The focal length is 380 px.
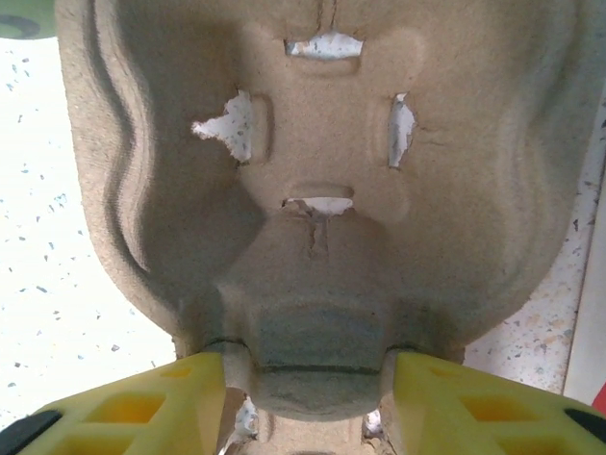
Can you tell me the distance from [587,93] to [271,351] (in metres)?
0.083

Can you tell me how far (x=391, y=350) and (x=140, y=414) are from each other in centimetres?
5.5

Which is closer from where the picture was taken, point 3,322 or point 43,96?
point 43,96

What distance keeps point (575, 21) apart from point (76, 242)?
146 mm

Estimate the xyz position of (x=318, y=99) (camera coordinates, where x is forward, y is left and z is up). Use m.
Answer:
(0.113, -0.005, 0.038)

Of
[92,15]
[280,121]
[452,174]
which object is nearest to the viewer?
[92,15]

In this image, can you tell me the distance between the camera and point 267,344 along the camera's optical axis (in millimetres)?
86

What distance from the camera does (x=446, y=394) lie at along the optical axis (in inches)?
2.66

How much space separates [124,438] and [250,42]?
0.096m

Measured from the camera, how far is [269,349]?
8.6 centimetres

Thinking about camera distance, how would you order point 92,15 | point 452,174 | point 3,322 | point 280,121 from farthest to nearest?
point 3,322, point 280,121, point 452,174, point 92,15

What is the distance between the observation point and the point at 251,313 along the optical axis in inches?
3.40

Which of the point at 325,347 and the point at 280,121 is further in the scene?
the point at 280,121

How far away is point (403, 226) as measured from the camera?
10.7 cm

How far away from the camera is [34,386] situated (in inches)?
5.66

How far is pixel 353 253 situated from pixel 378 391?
0.034 m

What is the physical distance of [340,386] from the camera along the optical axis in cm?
8.7

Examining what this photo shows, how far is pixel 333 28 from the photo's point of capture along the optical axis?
3.89 inches

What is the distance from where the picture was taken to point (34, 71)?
0.112 metres

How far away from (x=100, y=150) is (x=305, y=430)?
11.9 cm

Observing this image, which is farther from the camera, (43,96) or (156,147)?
(43,96)

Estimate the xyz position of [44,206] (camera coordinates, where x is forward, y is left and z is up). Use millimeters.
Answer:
(124, 86, 7)

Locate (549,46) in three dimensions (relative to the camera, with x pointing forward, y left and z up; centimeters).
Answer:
(6.9, -4.6, 3.3)
